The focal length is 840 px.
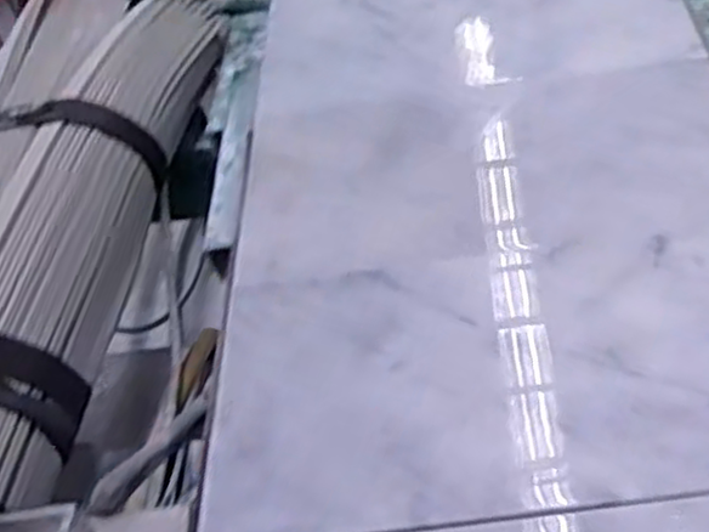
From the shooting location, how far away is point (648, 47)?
1066 millimetres

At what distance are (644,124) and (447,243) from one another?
293 mm

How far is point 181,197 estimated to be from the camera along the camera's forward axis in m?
1.326

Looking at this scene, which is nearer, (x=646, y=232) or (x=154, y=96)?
(x=646, y=232)

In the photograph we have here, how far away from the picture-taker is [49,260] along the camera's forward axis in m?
1.066

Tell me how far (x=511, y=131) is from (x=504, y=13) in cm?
28.1

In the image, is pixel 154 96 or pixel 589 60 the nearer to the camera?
pixel 589 60

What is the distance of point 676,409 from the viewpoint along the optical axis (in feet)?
2.357

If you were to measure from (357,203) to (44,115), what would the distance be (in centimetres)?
46.3

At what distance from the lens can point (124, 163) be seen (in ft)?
3.794

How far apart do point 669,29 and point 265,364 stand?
0.699 m

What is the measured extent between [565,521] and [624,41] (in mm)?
689

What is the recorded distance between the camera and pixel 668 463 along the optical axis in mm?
677

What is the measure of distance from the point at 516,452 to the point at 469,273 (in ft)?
0.730

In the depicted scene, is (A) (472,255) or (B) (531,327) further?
(A) (472,255)

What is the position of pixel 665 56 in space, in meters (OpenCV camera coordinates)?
(0.406, -0.271, 1.047)

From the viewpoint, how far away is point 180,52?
1317mm

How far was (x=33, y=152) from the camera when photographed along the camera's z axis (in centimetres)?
113.8

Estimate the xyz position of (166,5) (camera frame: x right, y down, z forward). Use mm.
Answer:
(-271, -391, 1346)

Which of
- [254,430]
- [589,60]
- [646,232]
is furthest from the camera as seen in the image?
[589,60]

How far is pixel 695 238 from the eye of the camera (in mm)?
855

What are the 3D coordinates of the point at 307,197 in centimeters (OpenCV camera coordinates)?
(-4.7, -7.7, 98.8)

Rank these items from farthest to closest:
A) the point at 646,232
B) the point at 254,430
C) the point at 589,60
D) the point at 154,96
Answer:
the point at 154,96 → the point at 589,60 → the point at 646,232 → the point at 254,430
